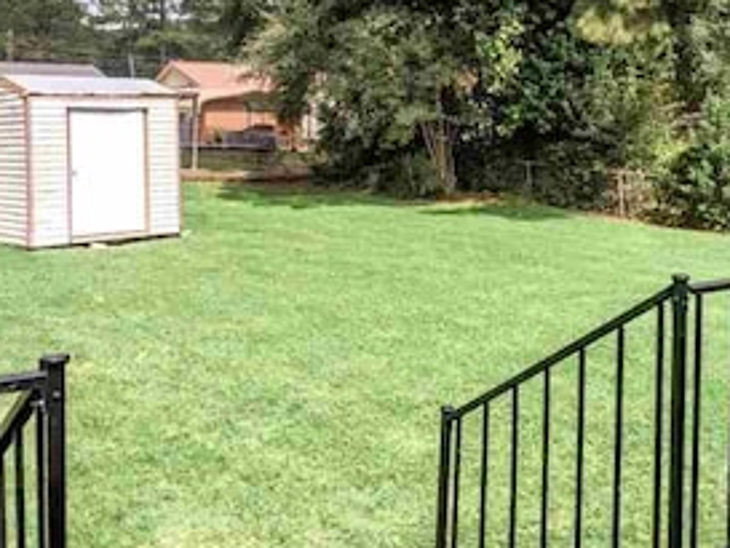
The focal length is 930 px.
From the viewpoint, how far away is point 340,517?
148 inches

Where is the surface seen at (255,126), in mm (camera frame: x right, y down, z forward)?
(-3834, -5279, 32727)

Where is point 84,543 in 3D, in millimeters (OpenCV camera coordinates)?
(-986, 935, 3554)

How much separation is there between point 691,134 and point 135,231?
766 centimetres

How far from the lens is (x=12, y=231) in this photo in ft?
34.1

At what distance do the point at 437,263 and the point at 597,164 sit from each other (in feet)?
19.3

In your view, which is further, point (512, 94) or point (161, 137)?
point (512, 94)

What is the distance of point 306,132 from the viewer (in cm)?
2270

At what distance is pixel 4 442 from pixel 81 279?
7502mm

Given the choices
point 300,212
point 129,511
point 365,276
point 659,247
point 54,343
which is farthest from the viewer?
point 300,212

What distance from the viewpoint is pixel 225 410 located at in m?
5.03

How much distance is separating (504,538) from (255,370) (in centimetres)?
252

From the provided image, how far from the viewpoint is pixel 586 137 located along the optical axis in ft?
48.2

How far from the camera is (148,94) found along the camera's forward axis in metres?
10.5

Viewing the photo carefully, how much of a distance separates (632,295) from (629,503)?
448cm

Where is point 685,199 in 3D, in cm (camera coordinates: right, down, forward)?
(448, -105, 1260)

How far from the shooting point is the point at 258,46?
1590 centimetres

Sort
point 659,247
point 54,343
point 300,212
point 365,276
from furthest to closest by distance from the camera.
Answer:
point 300,212 → point 659,247 → point 365,276 → point 54,343

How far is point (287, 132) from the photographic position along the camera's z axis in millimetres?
19279

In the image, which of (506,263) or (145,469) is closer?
(145,469)

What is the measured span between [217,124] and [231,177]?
14792 mm

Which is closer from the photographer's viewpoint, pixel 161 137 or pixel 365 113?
pixel 161 137

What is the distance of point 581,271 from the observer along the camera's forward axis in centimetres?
920
